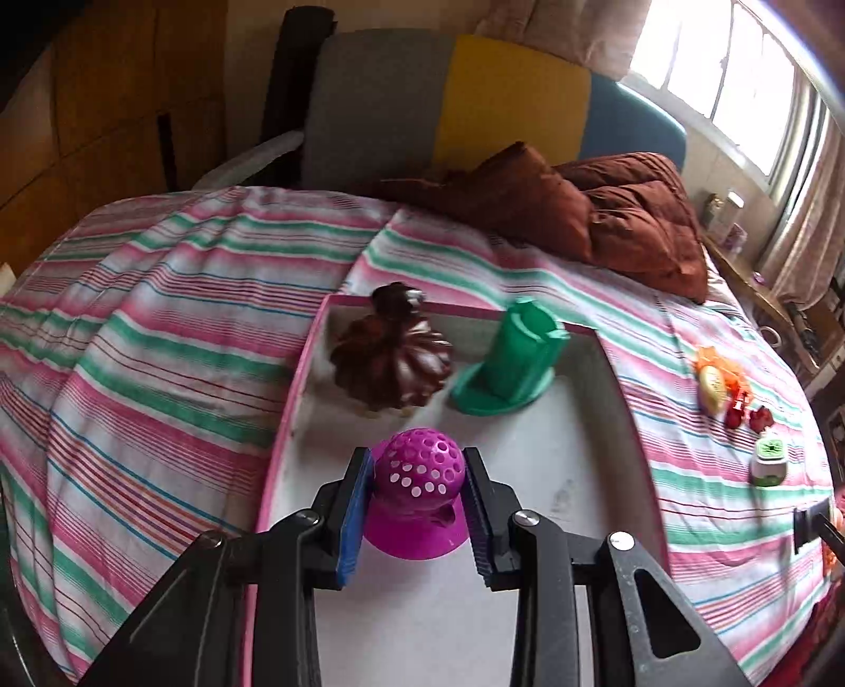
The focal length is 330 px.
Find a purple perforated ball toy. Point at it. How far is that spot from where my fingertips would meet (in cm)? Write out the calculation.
Where the fingertips would meet: at (414, 454), depth ~ 13.1 cm
Purple perforated ball toy: at (421, 471), depth ~ 9.9 cm
Forward = object depth - fingertip depth = 9.9 - 13.1 = -3.2 cm
Right of the fingertips ~ 0.2 cm
Down from the fingertips ~ -0.3 cm
Straight-line distance = sqrt(forward**2 + right**2 + down**2) = sqrt((-3.2)**2 + 0.2**2 + (-0.3)**2) = 3.2 cm
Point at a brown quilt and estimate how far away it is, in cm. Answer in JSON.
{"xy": [620, 213], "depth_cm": 34.0}
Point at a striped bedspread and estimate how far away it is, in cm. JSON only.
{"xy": [151, 340], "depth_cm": 19.2}
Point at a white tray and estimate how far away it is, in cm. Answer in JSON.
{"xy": [409, 623], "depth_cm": 11.0}
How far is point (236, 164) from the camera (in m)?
0.509
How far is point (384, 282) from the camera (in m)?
0.250
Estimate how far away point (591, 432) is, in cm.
18.3
